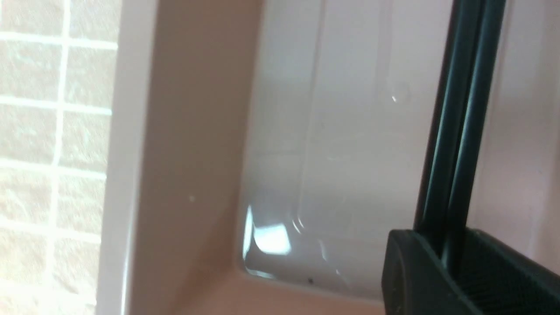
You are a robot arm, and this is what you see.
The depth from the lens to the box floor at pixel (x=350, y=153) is 23.4 cm.
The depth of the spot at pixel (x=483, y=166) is 22.3 cm.
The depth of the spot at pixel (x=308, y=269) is 23.9 cm.
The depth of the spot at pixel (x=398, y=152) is 23.0 cm.
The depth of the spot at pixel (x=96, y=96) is 25.7 cm.
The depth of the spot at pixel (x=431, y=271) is 9.3 cm.
